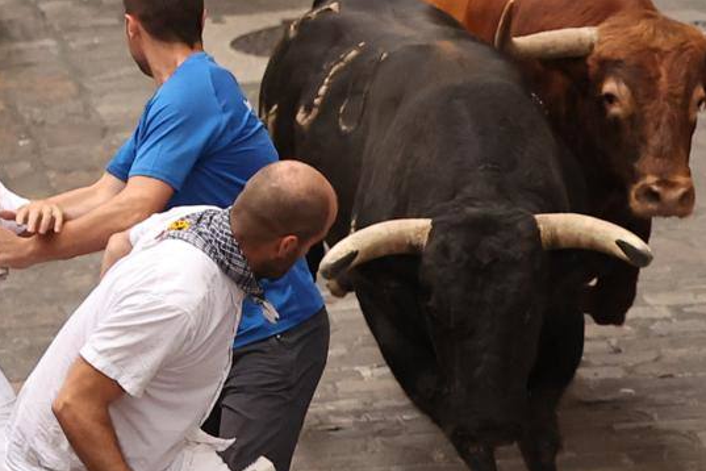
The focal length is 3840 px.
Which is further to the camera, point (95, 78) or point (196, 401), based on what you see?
point (95, 78)

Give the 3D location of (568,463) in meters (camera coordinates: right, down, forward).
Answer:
(0.93, 0.98, 16.59)

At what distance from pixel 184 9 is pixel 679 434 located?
15.4 feet

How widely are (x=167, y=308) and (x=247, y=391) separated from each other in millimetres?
2636

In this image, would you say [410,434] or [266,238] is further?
[410,434]

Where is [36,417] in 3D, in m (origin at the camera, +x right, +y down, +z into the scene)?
(-0.91, 0.52, 11.04)

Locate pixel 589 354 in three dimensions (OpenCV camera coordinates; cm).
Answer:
(115, 58, 1860)

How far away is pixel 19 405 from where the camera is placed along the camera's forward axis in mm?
11270

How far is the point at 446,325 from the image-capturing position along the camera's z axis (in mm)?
14027

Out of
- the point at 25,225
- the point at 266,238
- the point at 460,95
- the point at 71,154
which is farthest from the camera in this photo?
the point at 71,154

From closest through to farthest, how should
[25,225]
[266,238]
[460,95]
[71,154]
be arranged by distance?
[266,238], [25,225], [460,95], [71,154]

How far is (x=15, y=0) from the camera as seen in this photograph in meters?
26.7

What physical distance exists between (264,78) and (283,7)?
805 cm

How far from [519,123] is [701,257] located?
5168 mm

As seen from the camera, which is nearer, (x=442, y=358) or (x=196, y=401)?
(x=196, y=401)

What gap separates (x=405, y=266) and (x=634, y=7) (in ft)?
9.95

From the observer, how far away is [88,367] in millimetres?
10458

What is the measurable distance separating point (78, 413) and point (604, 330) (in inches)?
347

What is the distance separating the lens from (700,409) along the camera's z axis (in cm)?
1748

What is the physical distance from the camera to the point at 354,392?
1783cm

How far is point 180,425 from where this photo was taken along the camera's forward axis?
36.2 feet

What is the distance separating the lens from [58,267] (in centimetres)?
2004

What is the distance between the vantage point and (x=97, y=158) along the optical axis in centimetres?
2233
